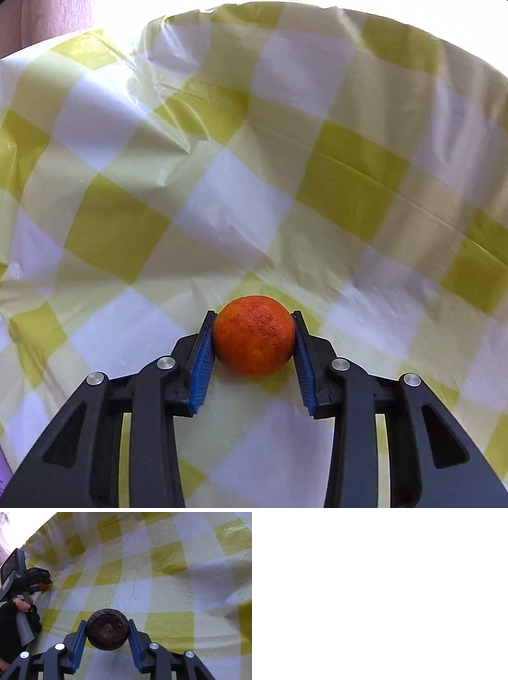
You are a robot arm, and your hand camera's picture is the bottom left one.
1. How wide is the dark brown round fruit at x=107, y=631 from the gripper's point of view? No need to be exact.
4 cm
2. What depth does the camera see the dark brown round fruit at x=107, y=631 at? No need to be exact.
11 cm
